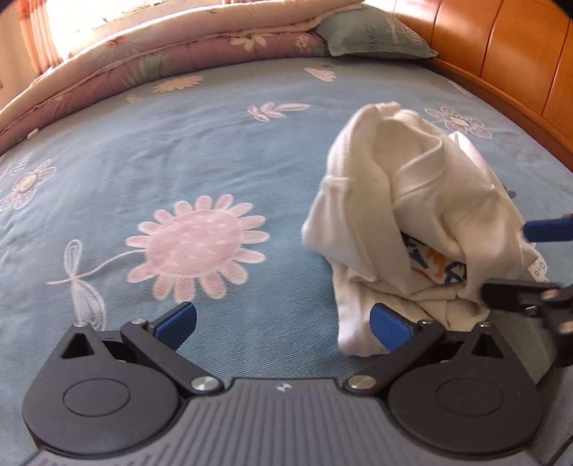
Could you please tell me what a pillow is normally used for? Resting your head on
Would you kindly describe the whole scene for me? The view looks across a bed covered with a grey-blue sheet printed with pale flowers. A crumpled cream-coloured cloth is bunched up on the right, with a pillow and an orange-brown wooden panel behind it. Dark gripper parts with blue tips are in the foreground.
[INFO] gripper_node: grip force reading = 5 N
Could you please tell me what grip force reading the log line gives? The log line gives a grip force reading of 5 N.
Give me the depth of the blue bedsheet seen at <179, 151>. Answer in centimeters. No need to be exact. 36 cm
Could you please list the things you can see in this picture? There is a bed with a flowered sheet, a pillow, a crumpled pale cloth, a wooden headboard and parts of a dark gripper.
